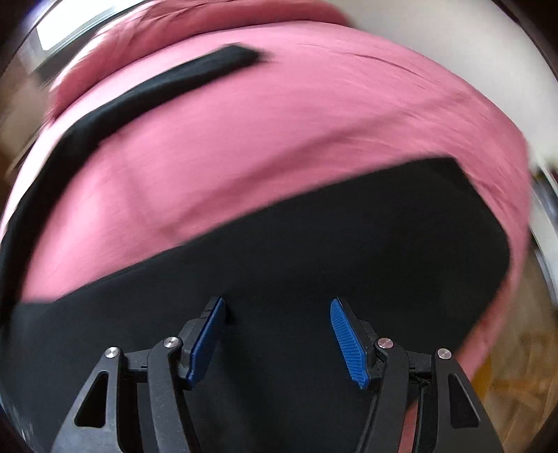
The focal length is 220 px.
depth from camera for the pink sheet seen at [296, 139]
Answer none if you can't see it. About 0.175 m.
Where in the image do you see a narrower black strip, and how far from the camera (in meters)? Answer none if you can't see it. [167, 87], 0.213 m
